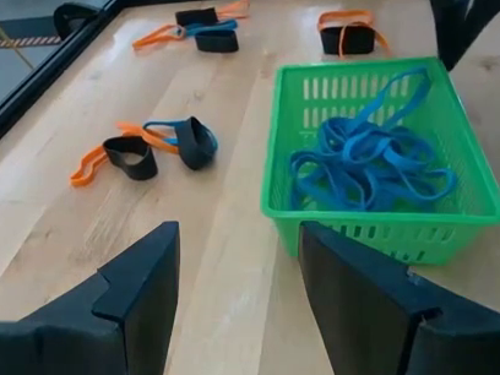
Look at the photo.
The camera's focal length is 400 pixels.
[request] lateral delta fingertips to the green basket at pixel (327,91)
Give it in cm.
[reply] Roughly 8.1 cm to the right.
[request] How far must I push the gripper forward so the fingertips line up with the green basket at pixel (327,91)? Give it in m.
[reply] Close to 0.204 m.
